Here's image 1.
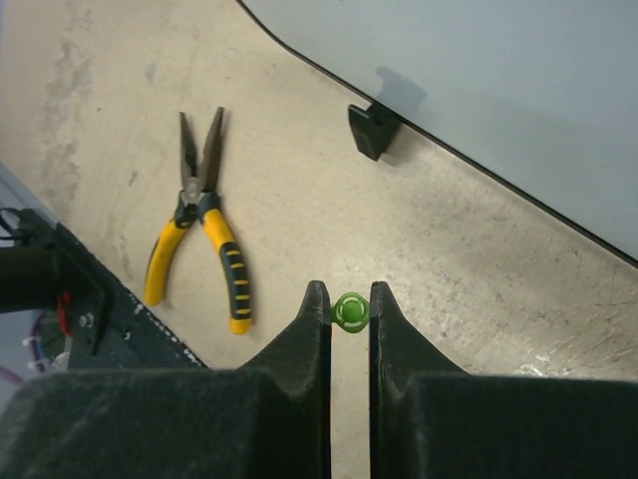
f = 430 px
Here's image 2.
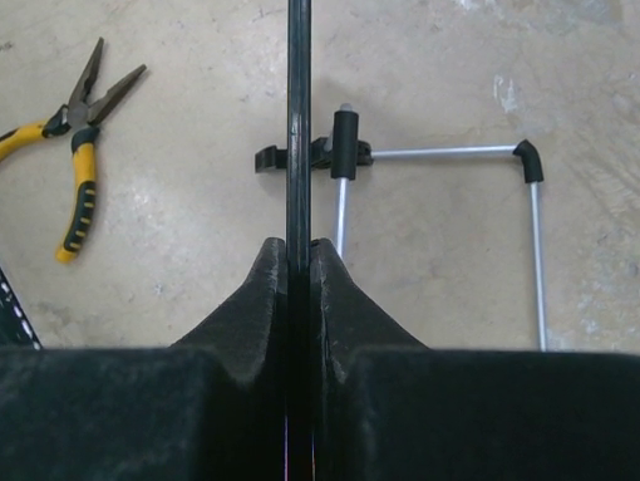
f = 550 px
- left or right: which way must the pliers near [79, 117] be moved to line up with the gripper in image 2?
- Right.
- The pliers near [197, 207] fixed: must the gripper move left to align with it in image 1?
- Yep.
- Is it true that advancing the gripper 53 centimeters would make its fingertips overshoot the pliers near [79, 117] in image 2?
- Yep.
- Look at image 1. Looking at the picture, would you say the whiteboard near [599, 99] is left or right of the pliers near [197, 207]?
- Right.
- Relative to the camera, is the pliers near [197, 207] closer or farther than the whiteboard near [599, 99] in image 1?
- Farther.
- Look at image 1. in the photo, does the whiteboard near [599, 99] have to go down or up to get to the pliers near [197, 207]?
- Down.
